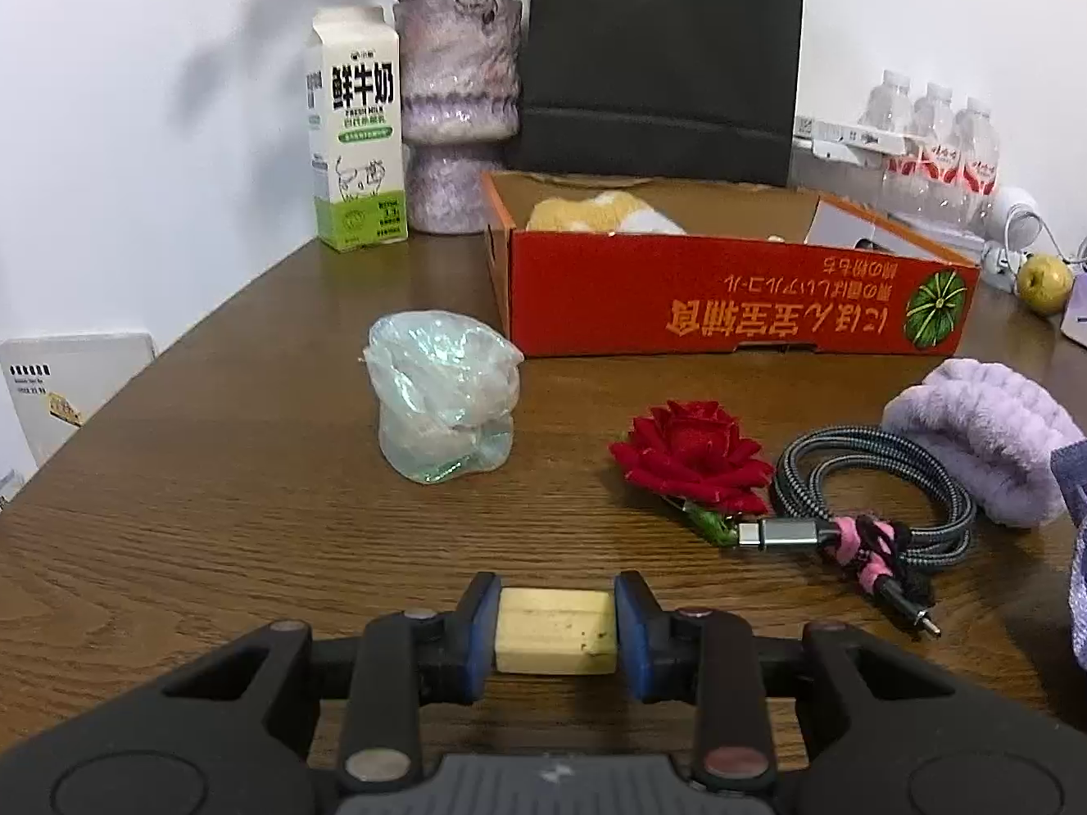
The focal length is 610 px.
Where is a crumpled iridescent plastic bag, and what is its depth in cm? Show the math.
Pixel: (440, 395)
Edges: (434, 310), (464, 472)
Size in pixels = sqrt((464 - 434)^2 + (472 - 310)^2) = 165 px
True size: about 6.3 cm
Distance from the camera = focal length * true size / size in pixels = 610 * 6.3 / 165 = 23.3 cm
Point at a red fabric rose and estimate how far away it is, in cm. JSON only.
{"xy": [690, 456], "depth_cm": 20.3}
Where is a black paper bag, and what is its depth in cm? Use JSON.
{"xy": [661, 55], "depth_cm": 46.8}
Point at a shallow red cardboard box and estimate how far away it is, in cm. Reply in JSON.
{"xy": [735, 296], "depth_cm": 32.3}
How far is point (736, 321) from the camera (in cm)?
33.2
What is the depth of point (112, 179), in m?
0.621
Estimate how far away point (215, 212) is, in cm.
65.6
